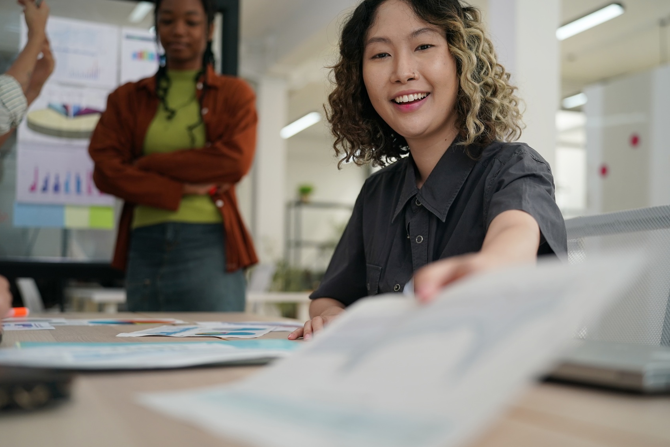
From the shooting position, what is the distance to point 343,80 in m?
1.49

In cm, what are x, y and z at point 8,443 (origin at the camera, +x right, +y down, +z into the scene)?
(-17, 11, 34)

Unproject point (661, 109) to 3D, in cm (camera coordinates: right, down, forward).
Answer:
(241, -84, 474)

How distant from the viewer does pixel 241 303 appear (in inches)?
81.0

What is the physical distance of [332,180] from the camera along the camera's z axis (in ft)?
45.1

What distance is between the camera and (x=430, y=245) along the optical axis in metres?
1.16

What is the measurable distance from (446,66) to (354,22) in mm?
278

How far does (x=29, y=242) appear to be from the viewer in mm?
2627

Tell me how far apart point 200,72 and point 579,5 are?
4.88 metres

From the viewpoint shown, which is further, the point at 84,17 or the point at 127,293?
the point at 84,17

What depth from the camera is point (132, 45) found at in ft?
9.25

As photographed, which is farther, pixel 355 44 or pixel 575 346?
pixel 355 44

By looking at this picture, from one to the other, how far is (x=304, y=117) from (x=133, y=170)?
29.7ft

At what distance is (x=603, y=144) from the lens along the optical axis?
17.3 feet

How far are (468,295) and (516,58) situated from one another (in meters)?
3.03

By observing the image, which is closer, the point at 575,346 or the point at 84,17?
the point at 575,346

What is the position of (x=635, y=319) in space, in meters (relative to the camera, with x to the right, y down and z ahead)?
(0.50, 0.16, 1.07)

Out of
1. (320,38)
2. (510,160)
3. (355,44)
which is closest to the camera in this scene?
(510,160)

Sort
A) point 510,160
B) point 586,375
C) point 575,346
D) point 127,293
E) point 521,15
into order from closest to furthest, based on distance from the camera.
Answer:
point 586,375, point 575,346, point 510,160, point 127,293, point 521,15

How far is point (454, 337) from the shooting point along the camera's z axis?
355mm

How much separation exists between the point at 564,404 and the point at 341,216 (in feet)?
43.7

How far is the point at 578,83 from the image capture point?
8.31m

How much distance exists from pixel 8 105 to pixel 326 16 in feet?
14.9
